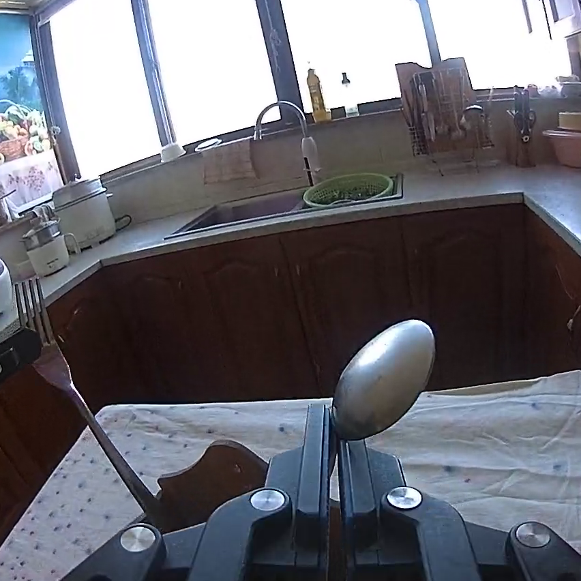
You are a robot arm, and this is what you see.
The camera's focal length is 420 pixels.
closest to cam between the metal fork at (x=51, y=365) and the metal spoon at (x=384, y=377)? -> the metal spoon
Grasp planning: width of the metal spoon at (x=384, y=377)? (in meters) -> 0.020 m
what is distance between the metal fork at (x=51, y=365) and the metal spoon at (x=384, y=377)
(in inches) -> 7.6 in
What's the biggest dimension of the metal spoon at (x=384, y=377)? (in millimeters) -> 39 mm
